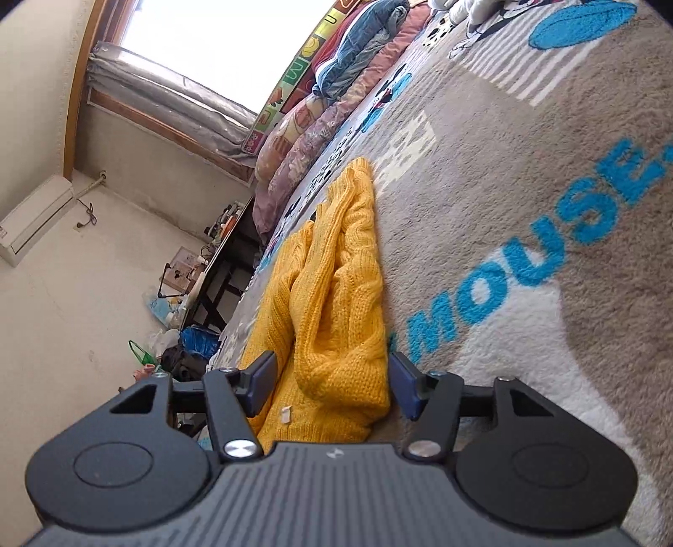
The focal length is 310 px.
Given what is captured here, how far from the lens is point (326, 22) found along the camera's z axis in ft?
3.969

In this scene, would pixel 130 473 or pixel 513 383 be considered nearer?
pixel 130 473

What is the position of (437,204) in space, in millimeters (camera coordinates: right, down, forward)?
(72, -56, 205)

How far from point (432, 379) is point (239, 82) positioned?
1993 mm

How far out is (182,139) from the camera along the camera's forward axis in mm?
1820

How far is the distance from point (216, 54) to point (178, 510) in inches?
82.11

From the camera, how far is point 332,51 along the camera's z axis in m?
1.214

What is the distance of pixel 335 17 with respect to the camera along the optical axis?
1.189 m

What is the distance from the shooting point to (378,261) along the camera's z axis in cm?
24.6

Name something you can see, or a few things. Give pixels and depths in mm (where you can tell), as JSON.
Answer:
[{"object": "sweater", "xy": [337, 295], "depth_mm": 212}, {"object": "dark desk", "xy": [219, 269]}]

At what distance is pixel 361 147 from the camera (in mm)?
540

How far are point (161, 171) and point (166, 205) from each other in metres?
0.310

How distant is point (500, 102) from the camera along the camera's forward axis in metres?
0.183

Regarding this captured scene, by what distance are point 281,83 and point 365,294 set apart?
1.757 metres

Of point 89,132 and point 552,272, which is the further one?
point 89,132

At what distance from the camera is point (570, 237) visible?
0.095 meters

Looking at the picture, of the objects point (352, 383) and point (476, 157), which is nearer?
point (352, 383)

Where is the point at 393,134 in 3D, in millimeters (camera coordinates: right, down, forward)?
(86, -212, 402)
